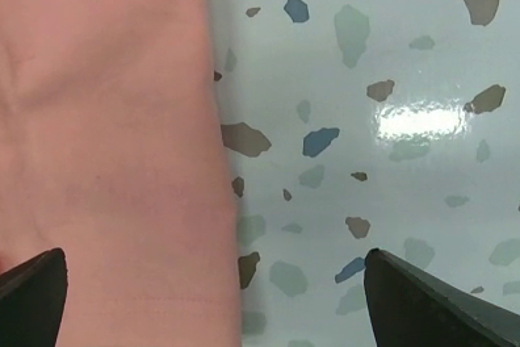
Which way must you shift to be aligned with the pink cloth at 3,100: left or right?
Left.
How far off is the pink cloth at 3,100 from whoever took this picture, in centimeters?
Approx. 21.0 cm.
